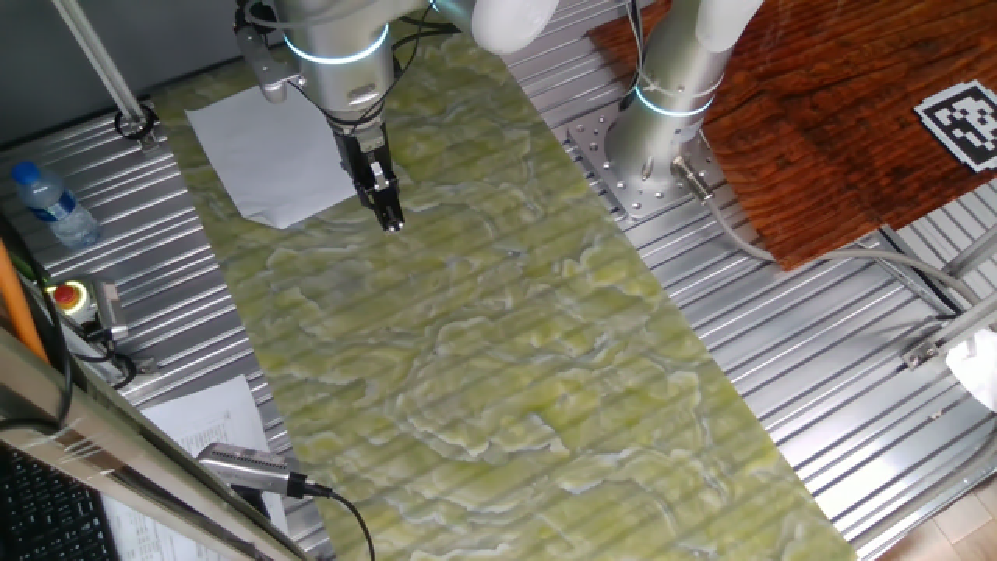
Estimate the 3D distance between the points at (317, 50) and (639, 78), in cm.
57.6
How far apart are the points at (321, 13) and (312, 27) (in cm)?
2.0
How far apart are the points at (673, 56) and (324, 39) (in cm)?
53.4
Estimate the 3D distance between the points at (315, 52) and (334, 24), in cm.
4.1
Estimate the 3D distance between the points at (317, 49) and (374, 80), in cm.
7.3
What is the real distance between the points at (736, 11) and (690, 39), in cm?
7.0
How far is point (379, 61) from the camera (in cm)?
70.5
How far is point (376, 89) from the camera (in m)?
0.728
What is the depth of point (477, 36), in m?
0.632
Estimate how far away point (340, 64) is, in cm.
67.7
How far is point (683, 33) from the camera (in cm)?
95.5
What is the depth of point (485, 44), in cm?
63.7
